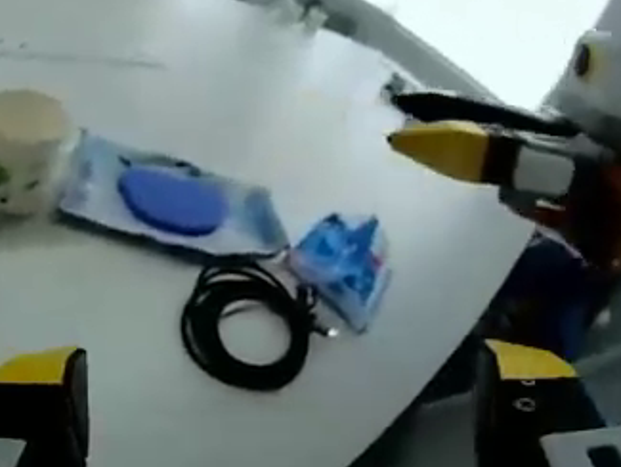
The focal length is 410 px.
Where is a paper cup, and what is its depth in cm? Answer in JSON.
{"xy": [23, 127], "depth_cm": 25.2}
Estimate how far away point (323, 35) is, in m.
1.54
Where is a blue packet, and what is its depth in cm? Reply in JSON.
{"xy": [337, 257], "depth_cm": 42.5}
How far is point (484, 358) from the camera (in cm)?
9.6
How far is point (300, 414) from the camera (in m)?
0.27
